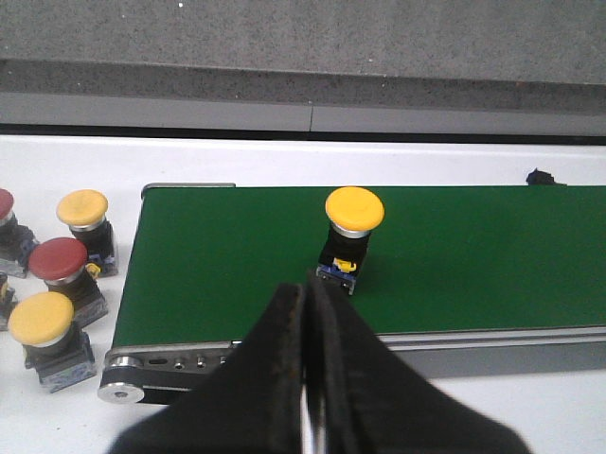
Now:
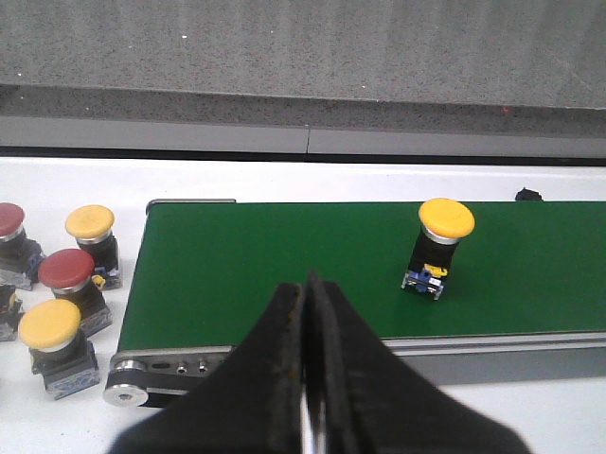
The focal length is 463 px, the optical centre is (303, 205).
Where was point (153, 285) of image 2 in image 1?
[149, 276]
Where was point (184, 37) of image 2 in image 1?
[180, 5]
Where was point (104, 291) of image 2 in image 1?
[99, 280]
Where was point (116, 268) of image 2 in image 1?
[112, 254]
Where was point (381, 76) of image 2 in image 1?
[389, 48]
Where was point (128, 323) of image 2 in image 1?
[123, 316]
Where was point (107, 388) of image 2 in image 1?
[102, 386]
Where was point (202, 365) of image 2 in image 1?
[200, 361]
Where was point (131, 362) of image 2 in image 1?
[126, 359]
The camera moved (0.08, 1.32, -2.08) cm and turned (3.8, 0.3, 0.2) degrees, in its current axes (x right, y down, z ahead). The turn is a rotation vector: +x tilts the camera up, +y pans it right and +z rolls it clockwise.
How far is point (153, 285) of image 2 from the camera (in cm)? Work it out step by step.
Match in image 1: (149, 276)
Lens distortion: small
Without the rotation = (149, 276) rotated by (-3.8, -0.3, -0.2) degrees = (145, 309)
Parallax in y = 309 - 285 = 24 px
Pixels from centre = 309 - 205 = 104 px
Depth = (focal length * move down - pixels from centre * move ahead) / parallax = (463 * 1.32 - 104 * (-2.08)) / 24 = (611.16 - (-216.32)) / 24 = 827.48 / 24 = 34.5 cm
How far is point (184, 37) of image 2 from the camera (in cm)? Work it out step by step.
Match in image 1: (180, 5)
Lens distortion: small
Without the rotation = (180, 5) rotated by (-3.8, -0.3, -0.2) degrees = (180, 41)
Parallax in x = 180 - 184 = -4 px, too small to triangulate
Depth: about 62.5 cm
